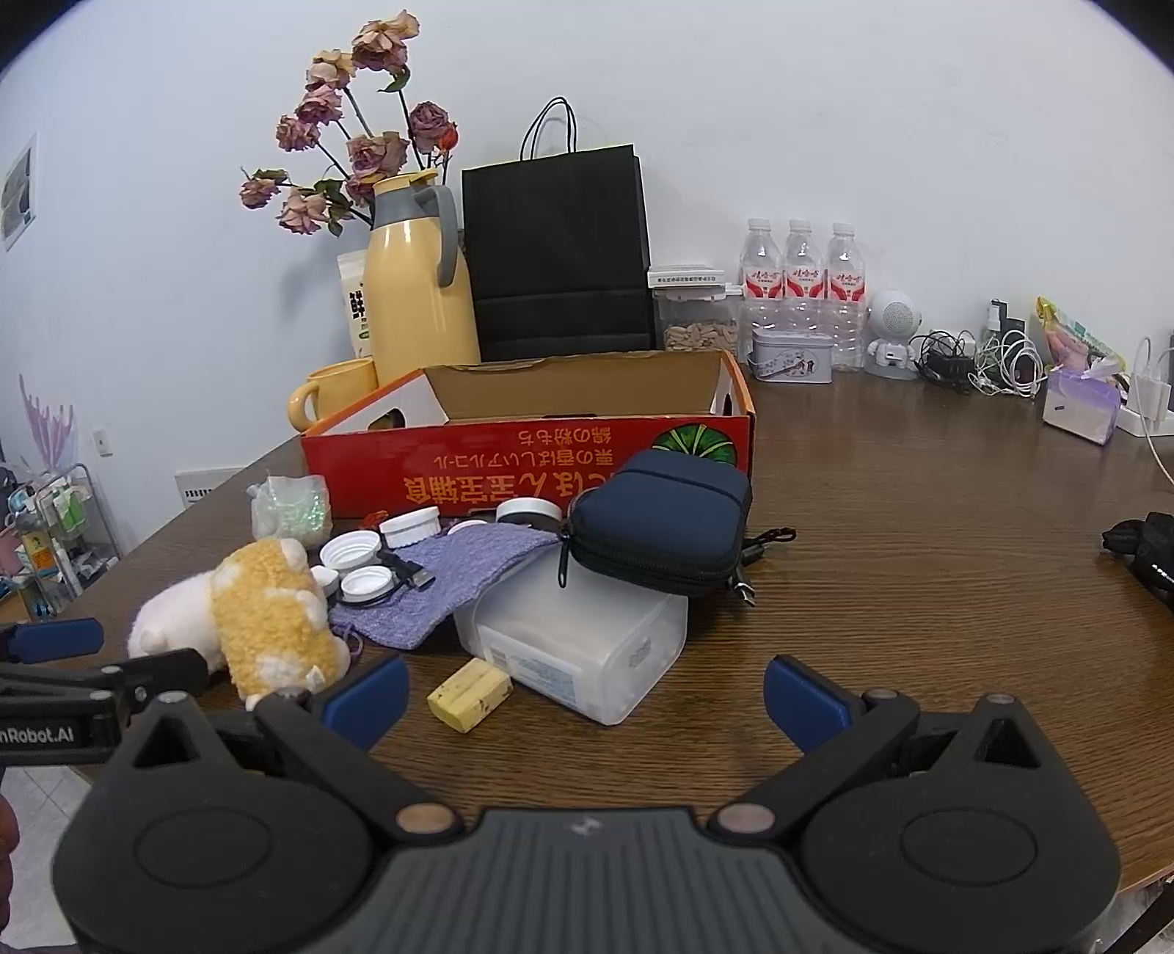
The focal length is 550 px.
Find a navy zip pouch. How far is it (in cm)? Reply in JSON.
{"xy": [666, 525], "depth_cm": 21.4}
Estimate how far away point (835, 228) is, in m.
0.64
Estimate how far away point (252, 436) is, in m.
1.03
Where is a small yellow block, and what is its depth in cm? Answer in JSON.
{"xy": [478, 687], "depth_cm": 21.8}
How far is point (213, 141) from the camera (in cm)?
71.6
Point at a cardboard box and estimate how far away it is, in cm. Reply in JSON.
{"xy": [470, 439], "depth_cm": 34.8}
